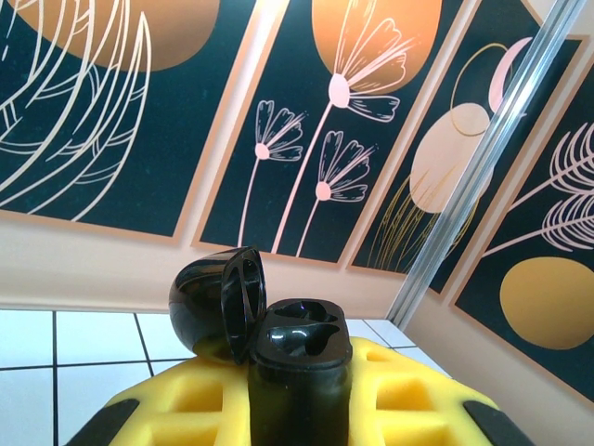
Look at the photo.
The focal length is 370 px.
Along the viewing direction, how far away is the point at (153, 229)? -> Approximately 528 millimeters.
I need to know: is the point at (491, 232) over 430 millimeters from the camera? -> yep
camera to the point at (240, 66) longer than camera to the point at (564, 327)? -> nope
